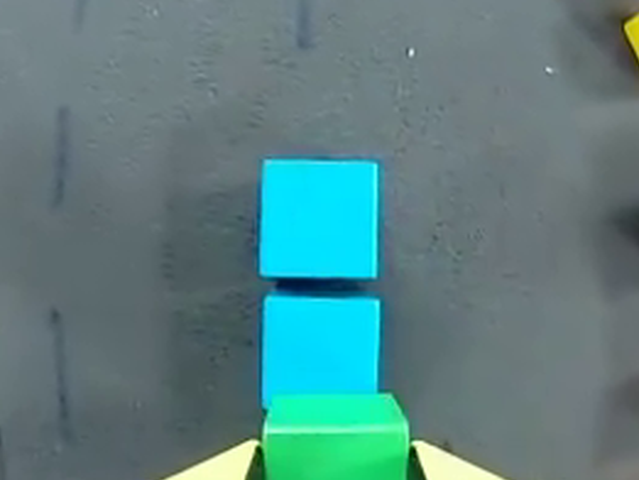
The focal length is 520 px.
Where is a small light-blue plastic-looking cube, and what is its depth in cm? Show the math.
Location: (319, 204)
Edge pixels: (319, 160), (319, 277)
Size in the image = 277 - 160 = 117 px
True size ≈ 3.0 cm
Distance from the camera = focal length * true size / size in the image = 520 * 3.0 / 117 = 13.3 cm
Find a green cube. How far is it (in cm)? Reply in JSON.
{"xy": [336, 451], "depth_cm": 9.8}
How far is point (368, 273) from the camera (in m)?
0.130
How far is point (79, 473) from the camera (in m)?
0.156
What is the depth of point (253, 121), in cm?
16.0
